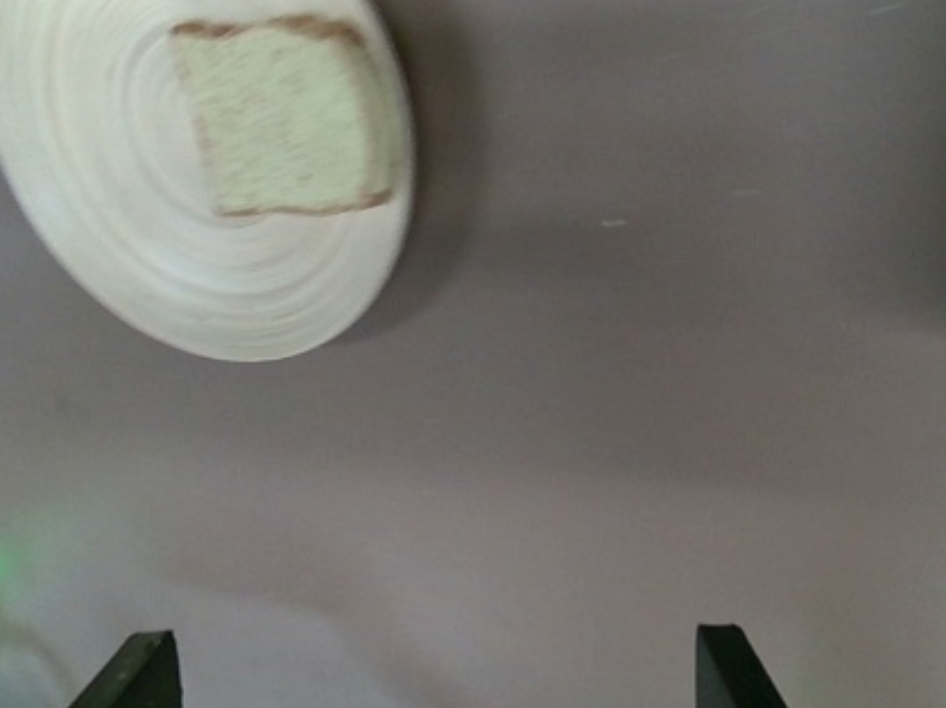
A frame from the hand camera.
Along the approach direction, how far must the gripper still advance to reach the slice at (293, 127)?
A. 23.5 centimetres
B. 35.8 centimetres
B.
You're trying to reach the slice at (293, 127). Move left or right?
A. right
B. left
B.
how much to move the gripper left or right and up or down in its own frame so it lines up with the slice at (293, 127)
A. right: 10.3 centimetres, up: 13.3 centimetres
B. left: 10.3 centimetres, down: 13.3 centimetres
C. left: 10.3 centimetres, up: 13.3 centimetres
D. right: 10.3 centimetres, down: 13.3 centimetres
C.
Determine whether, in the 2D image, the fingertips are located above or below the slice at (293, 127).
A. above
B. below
B.
